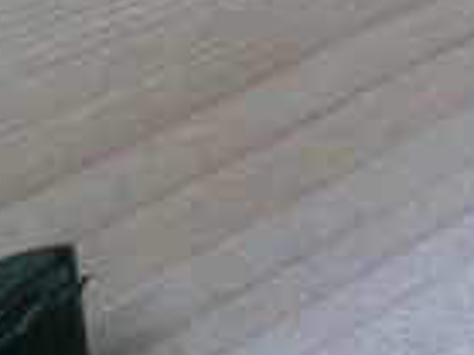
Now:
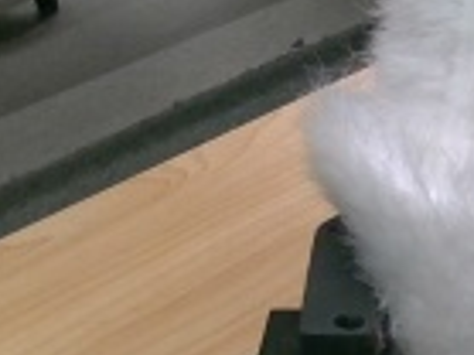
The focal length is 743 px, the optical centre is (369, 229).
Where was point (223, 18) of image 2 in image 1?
out of view
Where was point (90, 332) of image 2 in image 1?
out of view
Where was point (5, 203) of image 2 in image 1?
out of view
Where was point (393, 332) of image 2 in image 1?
moved
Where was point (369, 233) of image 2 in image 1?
moved
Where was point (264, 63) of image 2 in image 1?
out of view
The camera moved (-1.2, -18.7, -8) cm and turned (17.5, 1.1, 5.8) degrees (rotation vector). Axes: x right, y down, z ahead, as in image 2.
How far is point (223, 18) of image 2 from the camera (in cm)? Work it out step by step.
In image 1: out of view, so can't triangulate
Estimated depth ≈ 167.2 cm
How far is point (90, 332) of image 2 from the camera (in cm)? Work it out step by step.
In image 1: out of view, so can't triangulate
Estimated depth ≈ 35.5 cm
